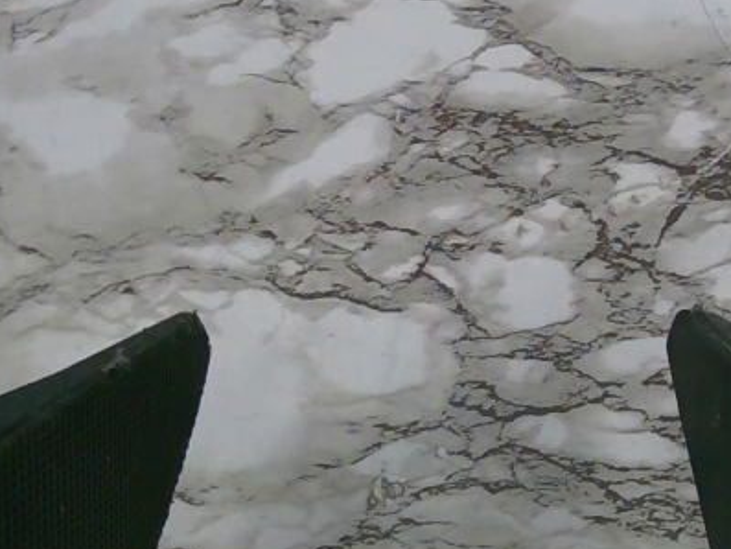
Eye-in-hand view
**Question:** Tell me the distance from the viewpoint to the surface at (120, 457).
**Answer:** ~12.0 centimeters.

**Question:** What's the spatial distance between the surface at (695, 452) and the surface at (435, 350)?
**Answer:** ~8.3 centimeters.

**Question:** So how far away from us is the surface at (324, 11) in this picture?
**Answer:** ~26.6 centimeters.

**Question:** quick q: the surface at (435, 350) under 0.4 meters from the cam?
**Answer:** Yes.

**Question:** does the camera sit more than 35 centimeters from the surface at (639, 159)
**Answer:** No.

